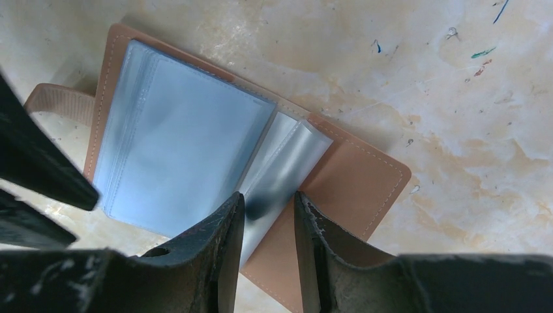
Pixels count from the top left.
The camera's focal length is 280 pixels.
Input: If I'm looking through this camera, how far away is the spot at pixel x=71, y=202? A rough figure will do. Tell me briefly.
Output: Its depth is about 11cm.
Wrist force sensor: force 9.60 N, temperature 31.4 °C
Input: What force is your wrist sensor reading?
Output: 9.60 N
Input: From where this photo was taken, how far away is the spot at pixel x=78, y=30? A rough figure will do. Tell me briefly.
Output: Close to 14cm.
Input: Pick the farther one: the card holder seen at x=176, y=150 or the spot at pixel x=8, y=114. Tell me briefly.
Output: It would be the card holder seen at x=176, y=150.
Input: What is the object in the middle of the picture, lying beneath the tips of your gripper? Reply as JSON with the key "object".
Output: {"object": "open brown and light blue card holder"}
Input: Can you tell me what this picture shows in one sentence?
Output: It shows my black gripper fingers over an open brown and light blue wallet-like holder lying on a stained, pale surface.
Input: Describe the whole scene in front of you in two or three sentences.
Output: An open, stitched brown holder with light blue pockets and a pale flap lies on a blotchy cream and grey surface marked with small coloured streaks. The two black fingers of my gripper reach in from the bottom, over the holder. Another black object with small purplish spots comes in from the left edge.
